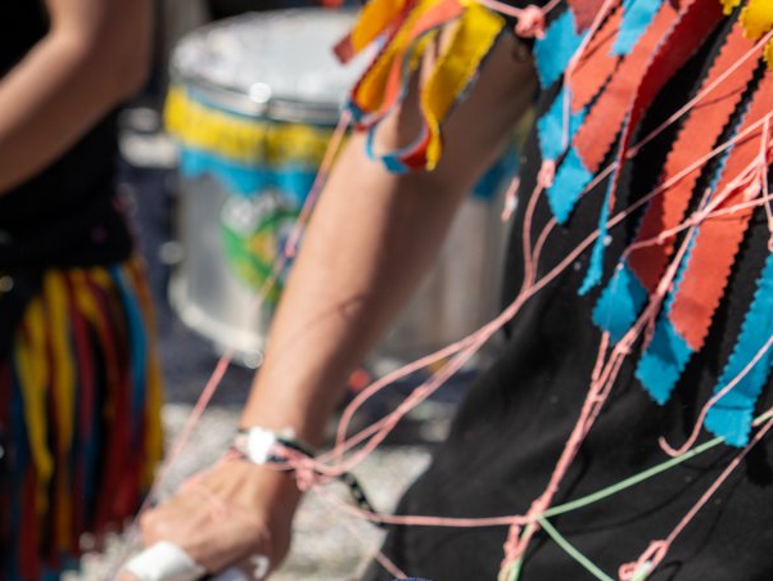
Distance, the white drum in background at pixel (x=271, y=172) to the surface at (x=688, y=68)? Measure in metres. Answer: 1.672 metres
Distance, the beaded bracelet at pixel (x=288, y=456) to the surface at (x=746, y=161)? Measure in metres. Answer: 0.303 metres
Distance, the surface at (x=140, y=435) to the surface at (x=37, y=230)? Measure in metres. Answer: 0.218 metres
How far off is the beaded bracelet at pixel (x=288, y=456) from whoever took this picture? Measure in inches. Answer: 49.2 inches
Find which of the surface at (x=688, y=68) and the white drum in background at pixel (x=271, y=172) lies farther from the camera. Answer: The white drum in background at pixel (x=271, y=172)
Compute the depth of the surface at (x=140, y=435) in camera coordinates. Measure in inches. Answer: 75.3 inches
